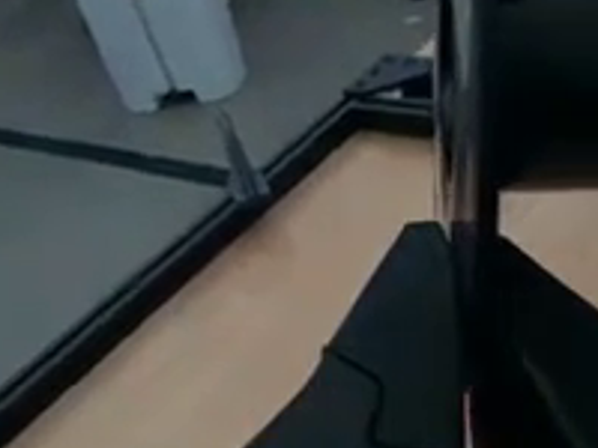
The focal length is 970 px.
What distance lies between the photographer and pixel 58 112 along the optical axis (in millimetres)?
2957

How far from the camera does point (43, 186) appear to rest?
2576 mm

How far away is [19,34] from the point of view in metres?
3.69

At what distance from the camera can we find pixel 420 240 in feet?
0.34

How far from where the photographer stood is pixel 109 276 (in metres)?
2.14

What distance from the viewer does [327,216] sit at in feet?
2.12

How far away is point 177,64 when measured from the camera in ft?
8.87

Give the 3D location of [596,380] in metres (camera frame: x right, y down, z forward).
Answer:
(0.022, 0.012, 0.071)

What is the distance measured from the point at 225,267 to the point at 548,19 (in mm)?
528

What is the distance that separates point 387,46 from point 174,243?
7.130 ft

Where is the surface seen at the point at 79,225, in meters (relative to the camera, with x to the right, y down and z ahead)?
(-0.515, -0.002, 2.361)

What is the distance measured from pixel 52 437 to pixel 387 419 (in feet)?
1.67

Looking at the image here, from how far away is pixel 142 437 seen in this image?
52.5 centimetres

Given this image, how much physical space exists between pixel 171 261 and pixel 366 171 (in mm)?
150

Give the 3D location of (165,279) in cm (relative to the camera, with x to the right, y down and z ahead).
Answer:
(-8.2, 3.3, 62.4)

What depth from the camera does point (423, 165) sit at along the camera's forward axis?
26.24 inches
